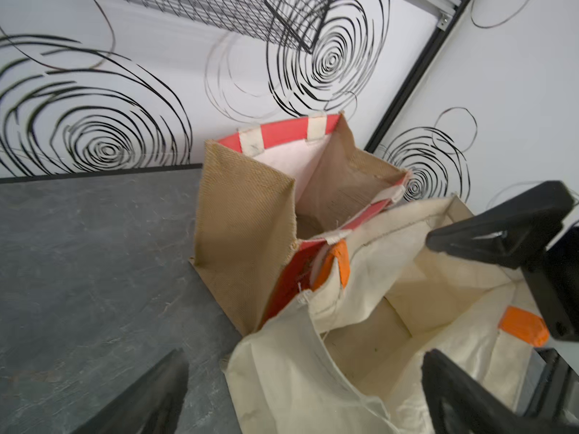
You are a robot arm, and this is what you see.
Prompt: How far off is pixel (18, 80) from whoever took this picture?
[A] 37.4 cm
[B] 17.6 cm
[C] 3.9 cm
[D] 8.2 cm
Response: [A]

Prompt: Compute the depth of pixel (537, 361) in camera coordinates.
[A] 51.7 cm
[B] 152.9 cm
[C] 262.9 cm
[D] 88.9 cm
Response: [A]

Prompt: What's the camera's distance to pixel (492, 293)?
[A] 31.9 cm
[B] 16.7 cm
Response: [A]

